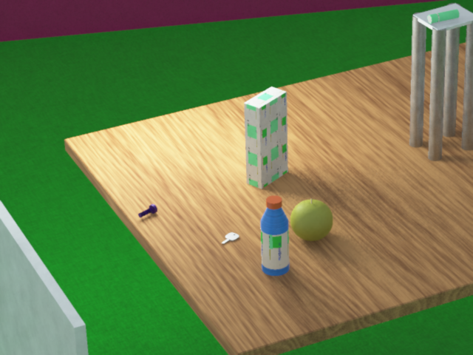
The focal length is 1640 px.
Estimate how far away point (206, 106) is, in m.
3.757
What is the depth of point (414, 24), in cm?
342.0
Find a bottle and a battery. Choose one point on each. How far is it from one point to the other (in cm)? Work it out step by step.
Bottle: pixel (274, 238), depth ~ 309.8 cm
Battery: pixel (443, 16), depth ~ 337.8 cm
Offset in the image plane ~ 57.0 cm
Depth offset = 337.8 - 309.8 = 28.0 cm
Straight-line distance = sqrt(offset in the image plane**2 + depth offset**2) = sqrt(57.0**2 + 28.0**2) = 63.5 cm
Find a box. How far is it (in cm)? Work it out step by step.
Location: (266, 137)
Opposite edges: (265, 91), (268, 184)
Size in pixels = sqrt((268 - 265)**2 + (184 - 91)**2) = 93 px
Physical size ~ 19.9 cm
Depth = focal length * physical size / size in pixels = 1640 * 19.9 / 93 = 350.9 cm
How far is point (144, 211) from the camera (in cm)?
333.4
